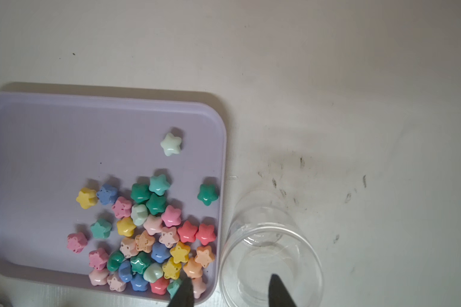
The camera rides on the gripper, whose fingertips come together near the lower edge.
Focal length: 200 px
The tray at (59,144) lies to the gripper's left.
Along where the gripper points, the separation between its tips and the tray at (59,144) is 18 cm.
